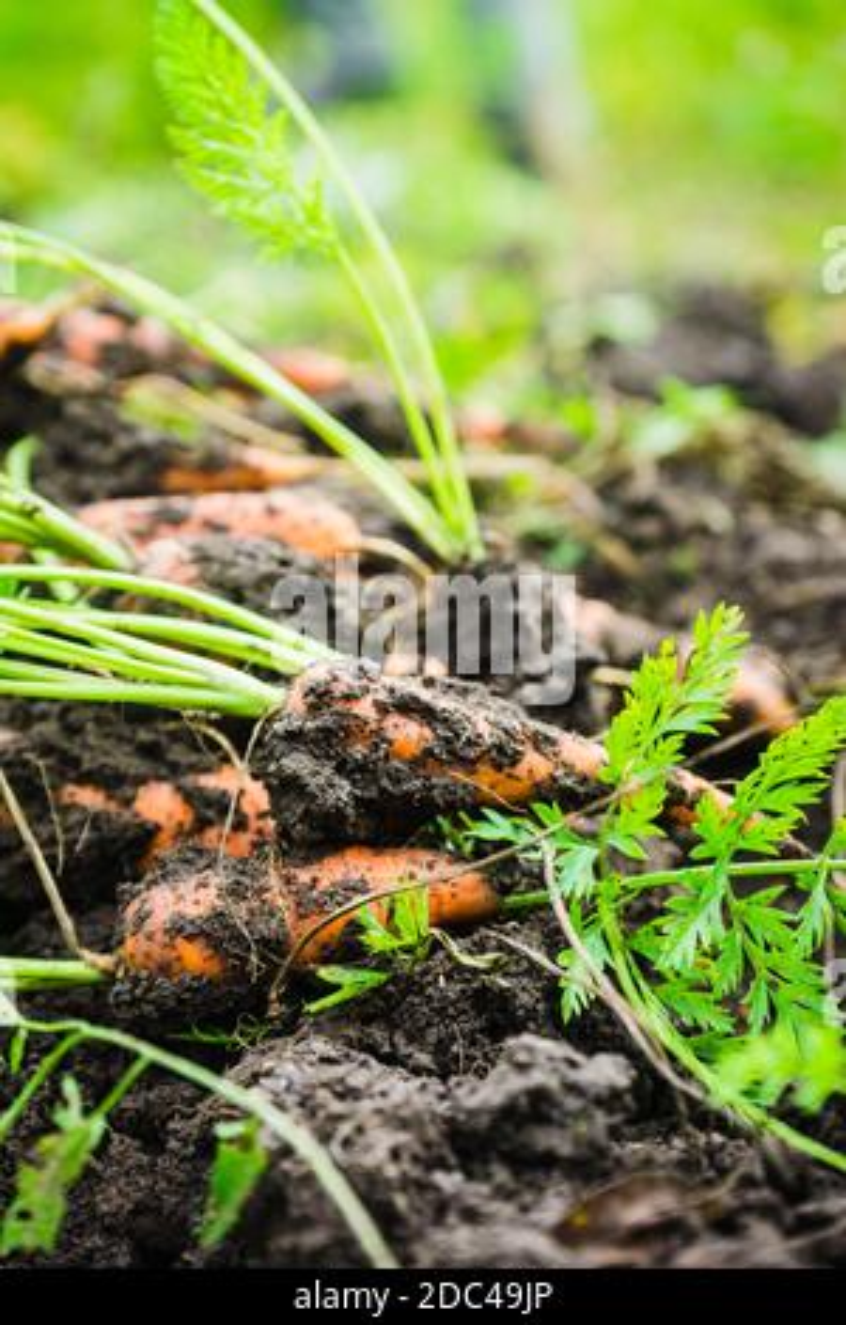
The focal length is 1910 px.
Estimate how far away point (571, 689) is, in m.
0.702
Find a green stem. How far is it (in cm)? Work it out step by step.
Pixel: (260, 1114)
Opposite edges: (35, 1021), (396, 1261)
Span in pixels = √((396 - 35)² + (1261 - 1021)²) = 433 px
Actual span ≈ 11.3 cm
Distance = focal length · actual span / span in pixels = 1910 · 11.3 / 433 = 49.8 cm
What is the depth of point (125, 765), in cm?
66.0
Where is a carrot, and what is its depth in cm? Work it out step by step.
Pixel: (421, 759)
Opposite edges: (258, 754), (720, 793)
Span in pixels = √((720 - 258)² + (793 - 754)²) = 464 px
Actual span ≈ 14.7 cm
Distance = focal length · actual span / span in pixels = 1910 · 14.7 / 464 = 60.5 cm
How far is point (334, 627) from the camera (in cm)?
69.7
